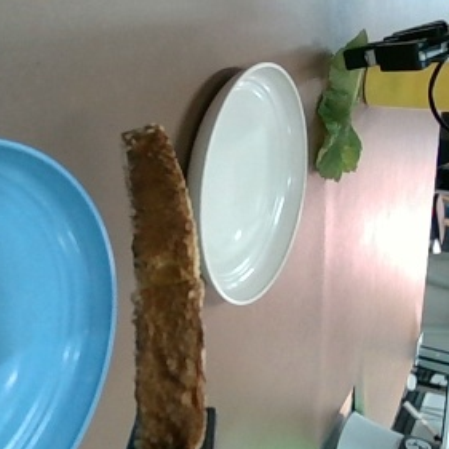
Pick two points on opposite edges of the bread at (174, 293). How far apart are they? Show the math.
True size ≈ 1.5 cm
Endpoints: (132, 295), (202, 293)
Apparent size = √((202 - 132)² + (295 - 293)²) = 70 px
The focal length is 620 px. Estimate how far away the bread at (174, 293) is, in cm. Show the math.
Depth = focal length · true size / apparent size = 620 · 1.5 / 70 = 13.3 cm
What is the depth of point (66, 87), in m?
0.333
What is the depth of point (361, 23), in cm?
78.8
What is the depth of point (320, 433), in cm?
87.7
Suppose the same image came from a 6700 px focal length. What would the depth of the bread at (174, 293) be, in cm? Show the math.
Depth = focal length · true size / apparent size = 6700 · 1.5 / 70 = 143.6 cm
